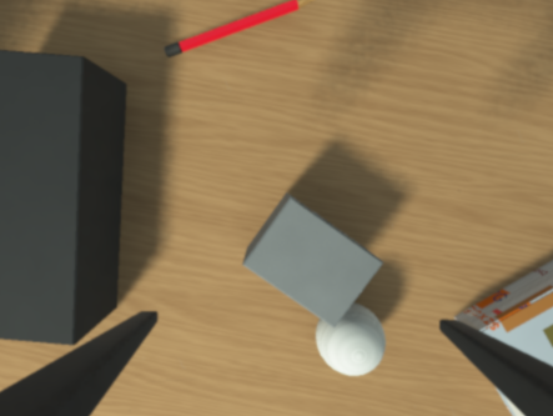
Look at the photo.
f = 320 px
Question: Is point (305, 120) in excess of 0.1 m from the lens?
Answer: Yes.

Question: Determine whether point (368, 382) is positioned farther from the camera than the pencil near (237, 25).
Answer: Yes.

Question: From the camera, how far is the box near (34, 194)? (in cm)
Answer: 16.3 cm.

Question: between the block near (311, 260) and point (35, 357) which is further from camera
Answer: Point (35, 357).

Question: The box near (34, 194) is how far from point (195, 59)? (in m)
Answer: 0.126 m.

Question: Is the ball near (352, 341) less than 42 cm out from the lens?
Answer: Yes.

